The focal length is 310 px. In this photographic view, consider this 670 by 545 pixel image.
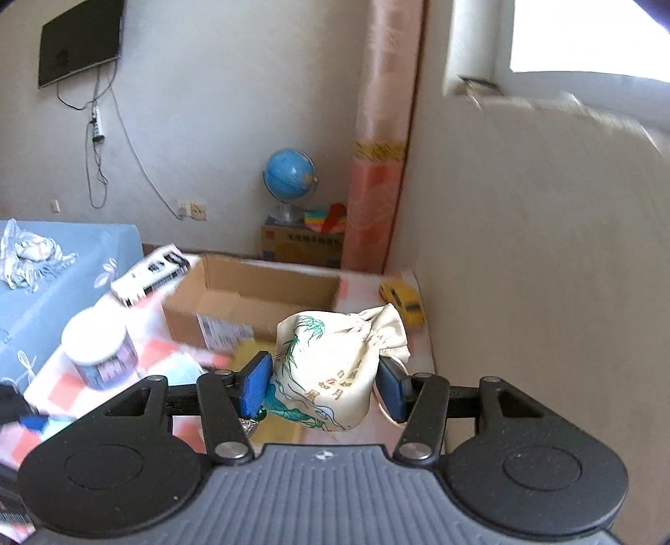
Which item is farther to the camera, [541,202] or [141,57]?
[141,57]

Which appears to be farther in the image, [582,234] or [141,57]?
[141,57]

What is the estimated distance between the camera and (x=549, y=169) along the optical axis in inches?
7.65

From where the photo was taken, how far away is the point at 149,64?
98.1 cm

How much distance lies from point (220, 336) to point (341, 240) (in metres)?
0.83

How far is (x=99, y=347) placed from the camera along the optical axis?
0.31 m

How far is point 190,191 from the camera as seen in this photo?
1.35 meters

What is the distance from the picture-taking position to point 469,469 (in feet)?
0.15

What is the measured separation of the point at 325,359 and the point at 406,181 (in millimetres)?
804

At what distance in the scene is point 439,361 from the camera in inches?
16.18

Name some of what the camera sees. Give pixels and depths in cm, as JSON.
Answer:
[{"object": "cardboard box", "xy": [235, 294], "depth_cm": 50.5}]

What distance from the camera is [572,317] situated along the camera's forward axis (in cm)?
16.2

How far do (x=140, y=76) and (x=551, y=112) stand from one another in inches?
62.43

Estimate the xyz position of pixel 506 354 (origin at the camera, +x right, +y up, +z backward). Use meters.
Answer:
(0.162, -0.060, -0.246)

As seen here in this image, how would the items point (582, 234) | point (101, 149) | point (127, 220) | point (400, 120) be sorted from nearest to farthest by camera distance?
1. point (582, 234)
2. point (400, 120)
3. point (101, 149)
4. point (127, 220)

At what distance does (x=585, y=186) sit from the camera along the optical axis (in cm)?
15.0

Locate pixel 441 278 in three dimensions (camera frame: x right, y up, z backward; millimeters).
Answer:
(178, 13, -466)

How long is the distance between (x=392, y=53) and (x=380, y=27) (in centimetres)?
8.7
